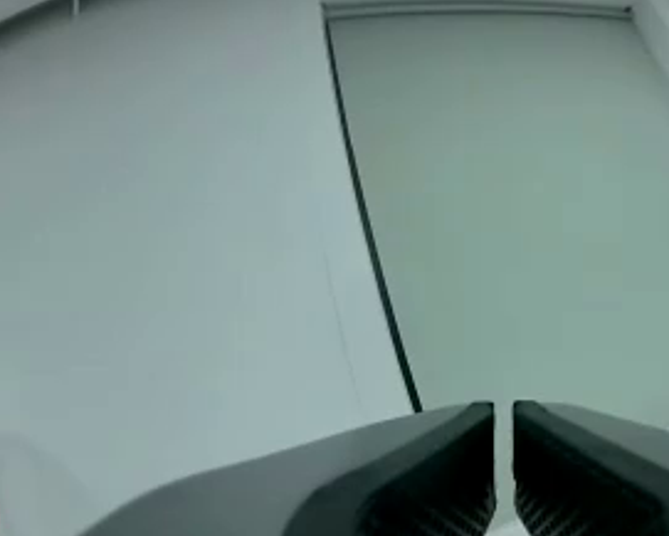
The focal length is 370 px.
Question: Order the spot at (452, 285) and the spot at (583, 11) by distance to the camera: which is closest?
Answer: the spot at (452, 285)

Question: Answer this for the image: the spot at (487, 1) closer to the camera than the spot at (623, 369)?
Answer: no

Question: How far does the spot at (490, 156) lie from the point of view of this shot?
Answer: about 1.086 m

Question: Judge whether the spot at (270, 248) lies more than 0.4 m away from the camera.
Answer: yes

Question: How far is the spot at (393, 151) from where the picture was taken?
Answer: about 1.131 m

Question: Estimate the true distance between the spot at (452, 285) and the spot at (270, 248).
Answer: about 0.480 m

